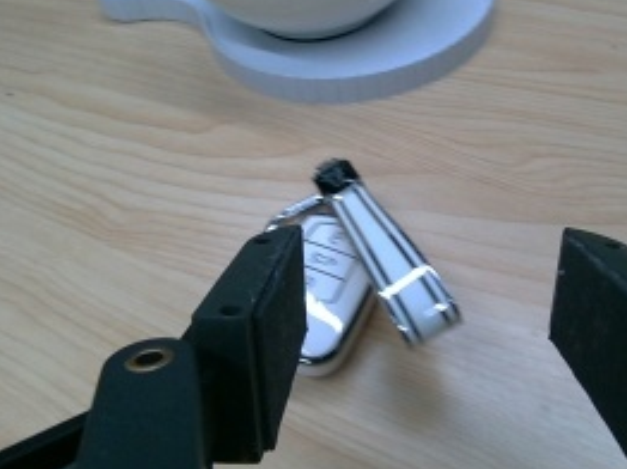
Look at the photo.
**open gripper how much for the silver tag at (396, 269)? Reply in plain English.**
Edge to edge, the silver tag at (396, 269) spans 0.015 m.

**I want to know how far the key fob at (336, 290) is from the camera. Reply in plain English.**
In this image, the depth of the key fob at (336, 290) is roughly 0.177 m.

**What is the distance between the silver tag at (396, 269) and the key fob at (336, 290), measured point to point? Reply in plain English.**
Between the silver tag at (396, 269) and the key fob at (336, 290), the distance is 0.034 m.

